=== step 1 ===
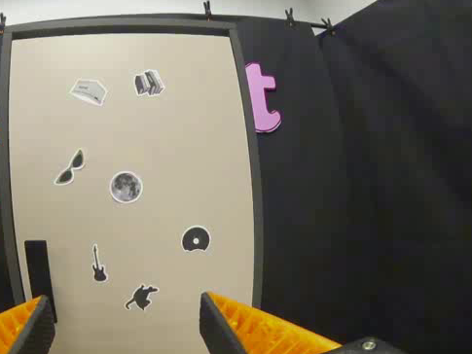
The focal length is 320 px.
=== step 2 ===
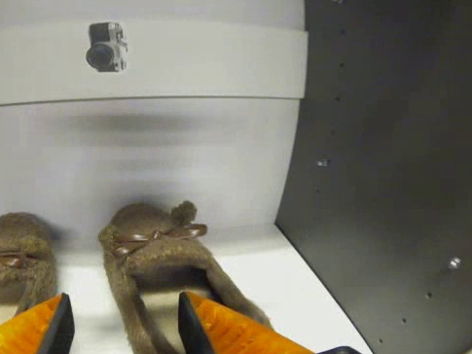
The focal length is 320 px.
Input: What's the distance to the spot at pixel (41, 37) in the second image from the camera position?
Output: 187 mm
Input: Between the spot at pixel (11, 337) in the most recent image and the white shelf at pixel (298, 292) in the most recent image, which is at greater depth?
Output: The white shelf at pixel (298, 292) in the most recent image
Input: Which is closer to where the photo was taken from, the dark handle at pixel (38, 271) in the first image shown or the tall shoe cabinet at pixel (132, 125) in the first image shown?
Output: The dark handle
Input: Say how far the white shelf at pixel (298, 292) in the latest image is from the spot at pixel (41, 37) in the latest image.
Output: 326 mm
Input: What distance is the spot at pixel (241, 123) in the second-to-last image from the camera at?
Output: 469 mm
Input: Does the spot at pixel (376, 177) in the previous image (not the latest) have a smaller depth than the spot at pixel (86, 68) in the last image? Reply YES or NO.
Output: NO
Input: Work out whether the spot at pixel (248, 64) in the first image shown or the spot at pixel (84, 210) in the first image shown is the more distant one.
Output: The spot at pixel (248, 64) in the first image shown
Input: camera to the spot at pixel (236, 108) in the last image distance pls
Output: 275 mm
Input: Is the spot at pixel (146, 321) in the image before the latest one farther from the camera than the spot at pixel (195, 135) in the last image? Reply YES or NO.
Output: YES
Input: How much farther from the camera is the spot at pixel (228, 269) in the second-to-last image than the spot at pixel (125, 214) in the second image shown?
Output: 191 mm
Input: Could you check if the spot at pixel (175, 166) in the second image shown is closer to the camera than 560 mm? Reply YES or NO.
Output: YES
